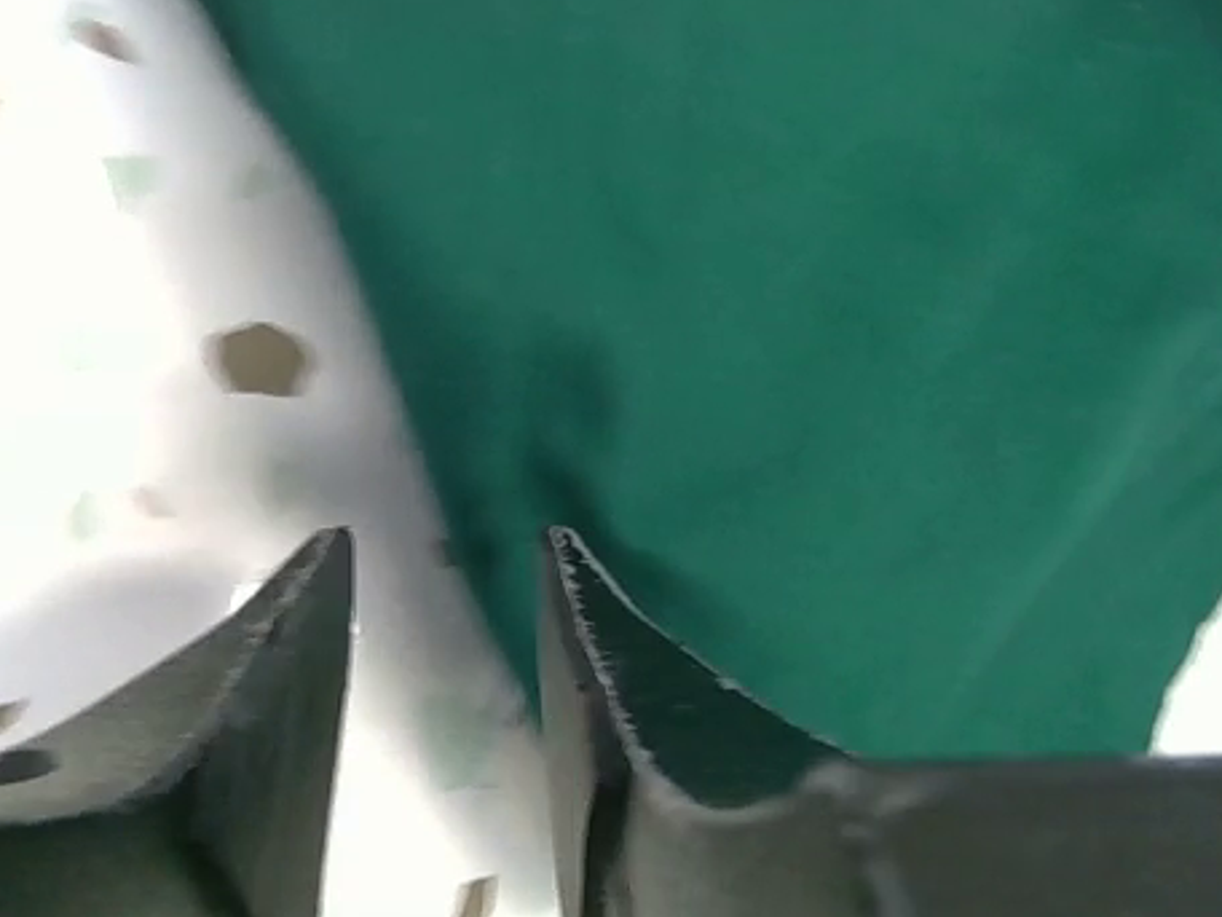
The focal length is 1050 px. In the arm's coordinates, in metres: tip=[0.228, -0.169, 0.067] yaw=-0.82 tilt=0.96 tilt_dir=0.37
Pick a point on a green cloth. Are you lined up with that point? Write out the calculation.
Green cloth: at (813, 121)
Where the gripper would land if it went straight down: (313, 506)
Offset right in the picture ~ 0.105 m
Offset up in the picture ~ 0.082 m
Picture right, in the arm's axes = (cos(yaw), sin(yaw)) = (cos(-0.82), sin(-0.82)) = (0.682, -0.731)
Picture up, in the arm's axes = (-sin(yaw), cos(yaw)) = (0.731, 0.682)
Move = offset right * picture right + offset up * picture up = 0.105 * (0.682, -0.731) + 0.082 * (0.731, 0.682) = (0.132, -0.021) m
New position = tip + move = (0.228, -0.169) + (0.132, -0.021) = (0.360, -0.190) m
Length of the move = sqrt(0.132**2 + (-0.021)**2) = 0.134 m
Lined up (within 0.02 m)? 0.134 >= 0.02, so no
